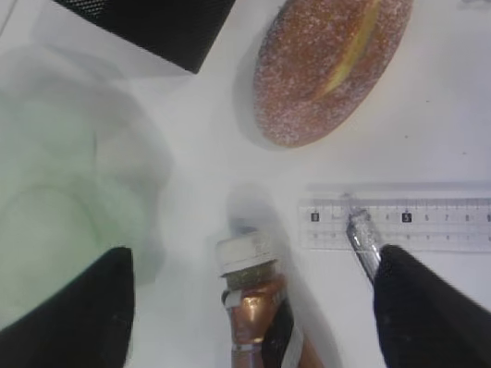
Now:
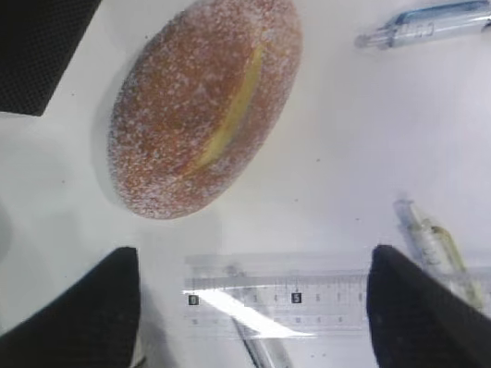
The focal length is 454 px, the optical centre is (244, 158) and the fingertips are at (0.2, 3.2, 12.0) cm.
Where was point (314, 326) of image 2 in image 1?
[423, 243]
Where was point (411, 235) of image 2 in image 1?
out of view
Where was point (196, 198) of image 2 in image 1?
[321, 120]
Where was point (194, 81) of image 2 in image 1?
[324, 22]
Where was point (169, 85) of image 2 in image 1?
[304, 26]
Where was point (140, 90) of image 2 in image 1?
[282, 32]
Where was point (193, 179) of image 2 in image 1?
[320, 103]
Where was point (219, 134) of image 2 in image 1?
[342, 66]
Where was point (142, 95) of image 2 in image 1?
[283, 36]
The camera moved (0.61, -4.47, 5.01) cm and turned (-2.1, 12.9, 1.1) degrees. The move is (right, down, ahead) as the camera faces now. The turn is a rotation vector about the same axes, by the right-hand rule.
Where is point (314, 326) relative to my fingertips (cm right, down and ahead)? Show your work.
Same point in image 1: (423, 243)
Lens distortion: small
Corrected for the turn = (423, 243) rotated by (2.1, -12.9, -1.1) degrees = (313, 219)
Disparity in y = 219 - 326 = -107 px
Pixels from centre = 219 - 158 = 61 px
Depth = (focal length * move down - pixels from centre * move ahead) / disparity = (454 * (-4.47) - 61 * 5.01) / (-107) = (-2029.38 - 305.61) / (-107) = -2334.99 / (-107) = 21.8 cm
Right of the camera = (x - centre x) * depth / focal length = (314 - 244) * 21.8 / 454 = 3.4 cm
Down from the camera = (y - centre y) * depth / focal length = (326 - 158) * 21.8 / 454 = 8.1 cm
Offset = (right, down, depth) - fingertips = (3.4, 8.1, 21.8) - (0.2, 3.2, 12.0) = (3.2, 4.9, 9.8) cm
Would the fingertips close on that exact spot? no
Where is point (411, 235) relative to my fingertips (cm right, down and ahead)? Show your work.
Same point in image 1: out of view, so can't triangulate
Estimated depth ≈ 22.2 cm
Right of the camera = (x - centre x) * depth / focal length = (411 - 244) * 22.2 / 454 = 8.2 cm
Down from the camera = (y - centre y) * depth / focal length = (235 - 158) * 22.2 / 454 = 3.8 cm
Offset = (right, down, depth) - fingertips = (8.2, 3.8, 22.2) - (0.2, 3.2, 12.0) = (8.0, 0.6, 10.2) cm
Would the fingertips close on that exact spot? no
